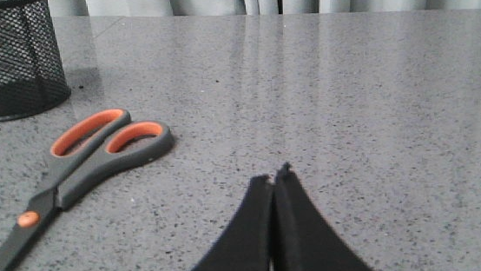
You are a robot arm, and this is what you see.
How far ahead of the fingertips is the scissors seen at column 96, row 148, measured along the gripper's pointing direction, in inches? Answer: Roughly 6.5 inches ahead of the tips.
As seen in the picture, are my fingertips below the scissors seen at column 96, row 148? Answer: Yes.
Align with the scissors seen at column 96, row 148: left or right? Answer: The answer is left.
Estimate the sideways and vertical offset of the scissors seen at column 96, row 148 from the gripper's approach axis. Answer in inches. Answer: Move 4.8 inches left and 2.8 inches down.
